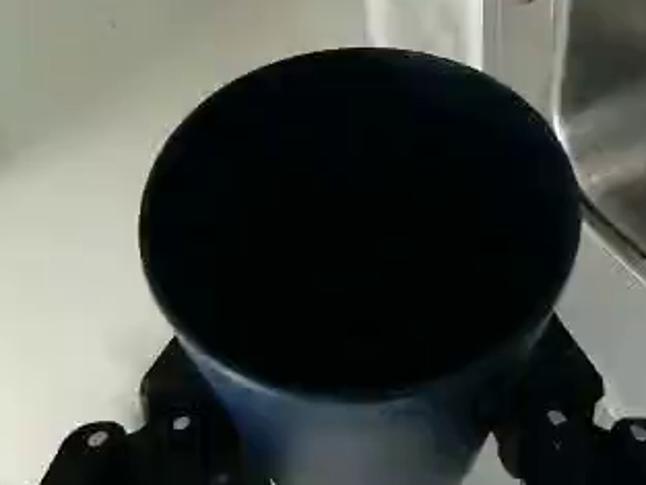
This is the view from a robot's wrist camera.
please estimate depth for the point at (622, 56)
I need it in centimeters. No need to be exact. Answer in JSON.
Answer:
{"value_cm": 35}
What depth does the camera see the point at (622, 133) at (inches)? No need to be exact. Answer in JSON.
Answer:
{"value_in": 15}
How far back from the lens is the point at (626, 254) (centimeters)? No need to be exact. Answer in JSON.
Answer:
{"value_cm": 33}
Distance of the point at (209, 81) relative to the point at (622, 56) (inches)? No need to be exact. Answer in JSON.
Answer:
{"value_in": 13}
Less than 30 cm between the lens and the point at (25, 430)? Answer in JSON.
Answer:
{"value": false}
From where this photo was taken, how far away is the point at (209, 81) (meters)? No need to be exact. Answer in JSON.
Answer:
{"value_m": 0.44}
